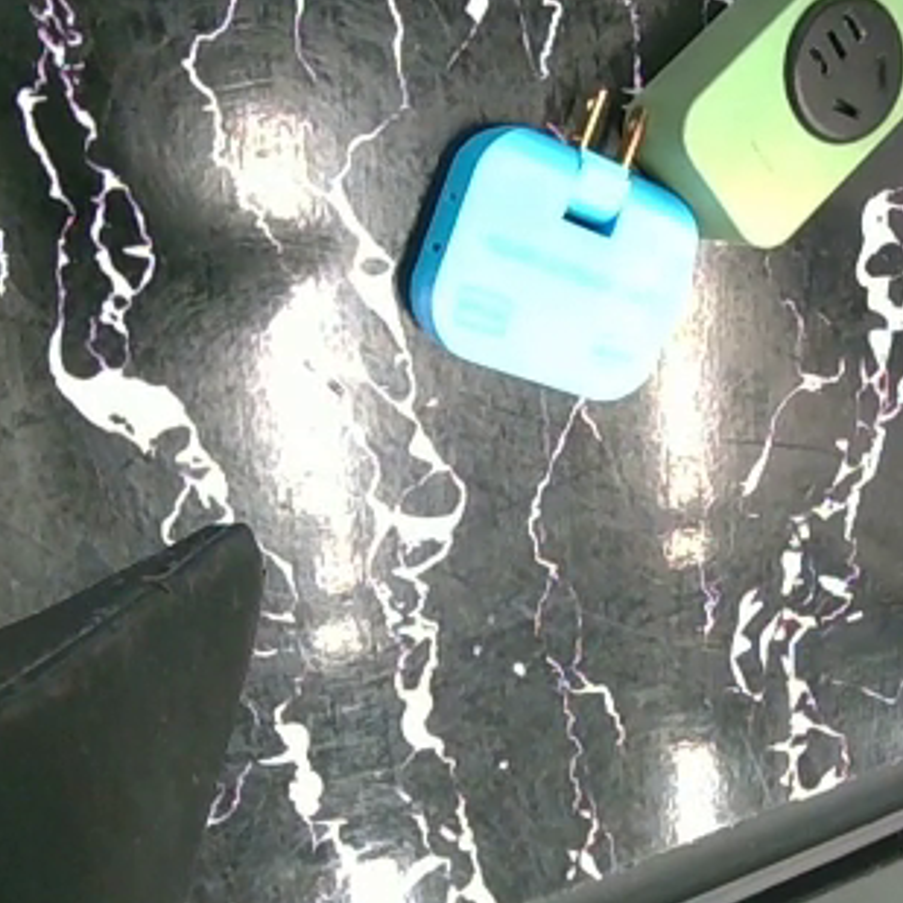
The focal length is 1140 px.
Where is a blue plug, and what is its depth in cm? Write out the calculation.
Pixel: (550, 258)
Edge pixels: (510, 375), (595, 154)
Apparent size = √((595 − 510)² + (375 − 154)²) = 237 px
Physical size ≈ 5.7 cm
Distance from the camera = focal length × physical size / apparent size = 1140 × 5.7 / 237 = 27.4 cm
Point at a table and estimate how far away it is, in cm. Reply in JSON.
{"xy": [103, 54], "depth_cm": 23.3}
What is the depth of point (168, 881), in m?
0.117
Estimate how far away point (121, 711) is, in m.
0.105
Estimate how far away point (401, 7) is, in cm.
25.9
